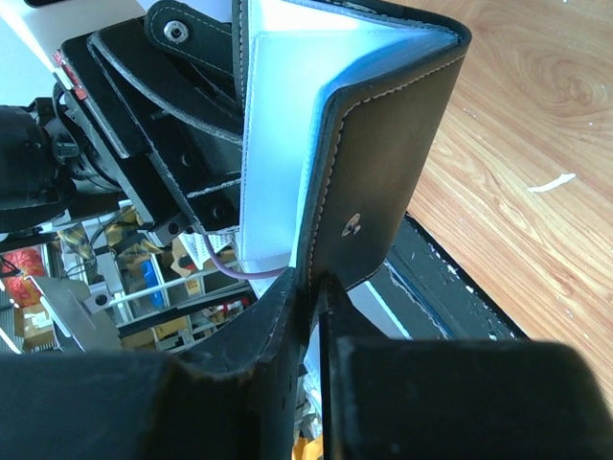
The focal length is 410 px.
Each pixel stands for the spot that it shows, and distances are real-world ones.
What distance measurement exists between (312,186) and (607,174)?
0.200 meters

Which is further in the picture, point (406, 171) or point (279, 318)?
point (406, 171)

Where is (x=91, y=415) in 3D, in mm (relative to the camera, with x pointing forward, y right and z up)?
(32, -16, -14)

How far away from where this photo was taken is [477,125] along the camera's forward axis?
28.6 centimetres

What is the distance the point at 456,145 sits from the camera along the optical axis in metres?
0.309

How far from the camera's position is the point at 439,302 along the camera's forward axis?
1.252 feet

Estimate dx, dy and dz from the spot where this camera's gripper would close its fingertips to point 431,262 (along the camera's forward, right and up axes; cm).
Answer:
(22.7, 11.5, -1.3)

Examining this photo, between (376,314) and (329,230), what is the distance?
400mm

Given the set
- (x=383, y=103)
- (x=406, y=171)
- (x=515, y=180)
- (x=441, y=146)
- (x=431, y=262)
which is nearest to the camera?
(x=383, y=103)

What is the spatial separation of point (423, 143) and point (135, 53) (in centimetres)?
12.7

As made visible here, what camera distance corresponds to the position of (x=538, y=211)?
260 mm

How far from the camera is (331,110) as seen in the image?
89 millimetres

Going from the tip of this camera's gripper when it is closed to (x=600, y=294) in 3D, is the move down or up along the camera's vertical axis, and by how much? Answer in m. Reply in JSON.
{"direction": "down", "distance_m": 0.022}

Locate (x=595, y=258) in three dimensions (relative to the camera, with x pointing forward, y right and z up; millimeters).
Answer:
(234, 172, -17)

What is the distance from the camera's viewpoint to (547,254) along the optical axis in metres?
0.263

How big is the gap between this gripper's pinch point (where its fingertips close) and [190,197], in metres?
0.079

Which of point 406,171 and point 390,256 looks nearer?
point 406,171

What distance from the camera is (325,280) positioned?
0.127 metres

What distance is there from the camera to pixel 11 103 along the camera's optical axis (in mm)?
637

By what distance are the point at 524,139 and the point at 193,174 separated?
203 mm

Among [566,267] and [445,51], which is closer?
[445,51]

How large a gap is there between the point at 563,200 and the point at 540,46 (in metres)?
0.092

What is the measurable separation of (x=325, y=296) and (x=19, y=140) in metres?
0.191

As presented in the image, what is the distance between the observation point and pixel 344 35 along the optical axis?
11.3cm

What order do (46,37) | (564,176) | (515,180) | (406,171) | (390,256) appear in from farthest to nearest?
(390,256), (515,180), (564,176), (46,37), (406,171)

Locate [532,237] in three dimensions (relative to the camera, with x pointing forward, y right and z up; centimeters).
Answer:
(27.0, 15.3, -0.5)

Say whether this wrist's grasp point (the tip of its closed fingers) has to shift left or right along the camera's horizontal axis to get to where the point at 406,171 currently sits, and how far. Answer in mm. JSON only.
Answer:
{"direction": "right", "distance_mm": 30}
